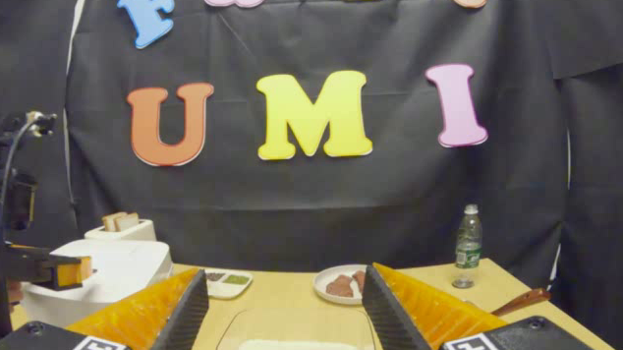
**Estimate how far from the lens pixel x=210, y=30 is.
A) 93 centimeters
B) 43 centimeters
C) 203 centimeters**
A

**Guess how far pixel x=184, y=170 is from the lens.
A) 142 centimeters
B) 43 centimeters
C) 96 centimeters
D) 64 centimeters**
C

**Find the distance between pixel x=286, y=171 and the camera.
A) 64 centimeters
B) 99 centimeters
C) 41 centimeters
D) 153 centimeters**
B

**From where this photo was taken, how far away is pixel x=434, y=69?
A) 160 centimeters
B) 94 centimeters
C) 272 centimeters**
B

